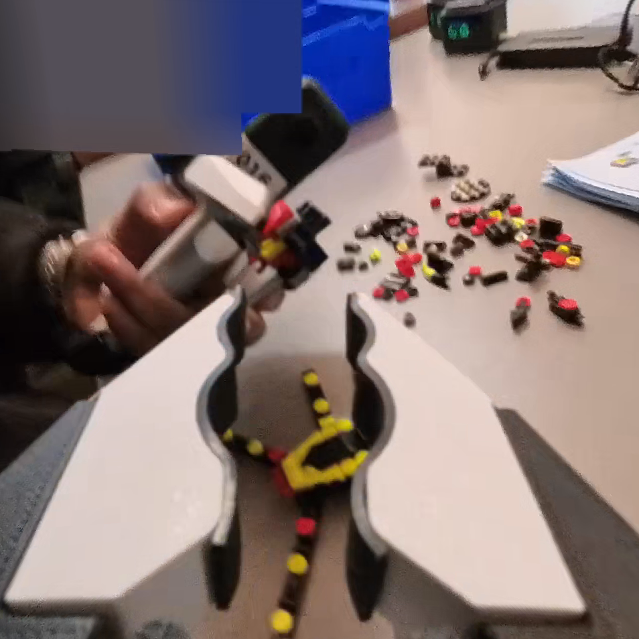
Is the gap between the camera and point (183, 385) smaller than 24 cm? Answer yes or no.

yes

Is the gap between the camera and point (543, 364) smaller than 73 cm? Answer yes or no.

yes

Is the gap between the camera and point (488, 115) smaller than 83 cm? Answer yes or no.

yes

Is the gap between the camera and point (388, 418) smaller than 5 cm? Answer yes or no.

no

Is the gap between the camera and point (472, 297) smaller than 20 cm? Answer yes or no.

no

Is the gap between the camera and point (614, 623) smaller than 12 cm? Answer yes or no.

yes

